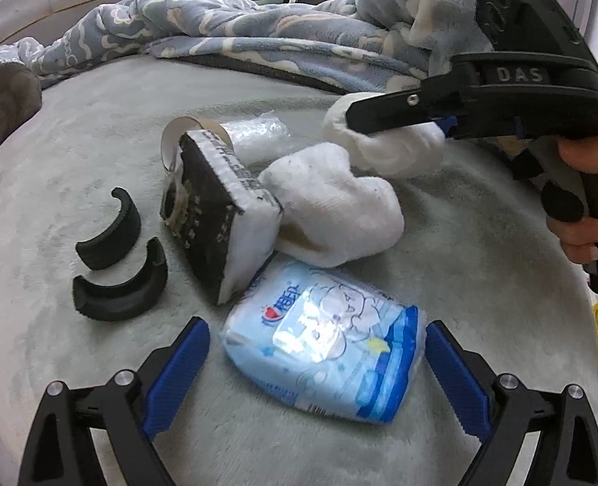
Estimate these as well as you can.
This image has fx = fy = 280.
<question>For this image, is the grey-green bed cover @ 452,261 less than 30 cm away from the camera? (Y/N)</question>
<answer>Y.</answer>
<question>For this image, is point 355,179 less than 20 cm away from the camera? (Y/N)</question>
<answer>Y.</answer>
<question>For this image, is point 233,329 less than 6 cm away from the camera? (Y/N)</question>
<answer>N.</answer>
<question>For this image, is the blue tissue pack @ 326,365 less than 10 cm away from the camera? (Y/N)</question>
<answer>Y.</answer>
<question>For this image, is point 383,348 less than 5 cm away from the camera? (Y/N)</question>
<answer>N.</answer>
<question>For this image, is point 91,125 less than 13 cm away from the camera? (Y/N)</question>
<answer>N.</answer>
